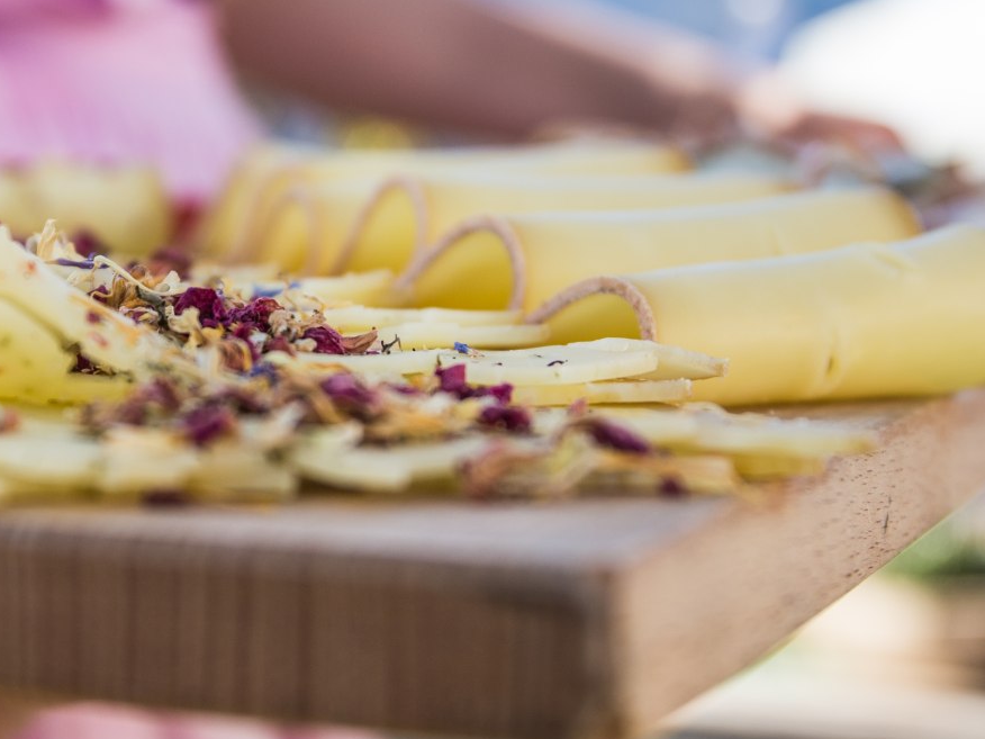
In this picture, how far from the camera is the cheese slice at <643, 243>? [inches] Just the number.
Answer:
15.1
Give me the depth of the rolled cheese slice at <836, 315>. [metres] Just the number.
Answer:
0.358
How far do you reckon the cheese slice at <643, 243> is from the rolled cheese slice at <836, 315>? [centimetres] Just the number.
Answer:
4.0
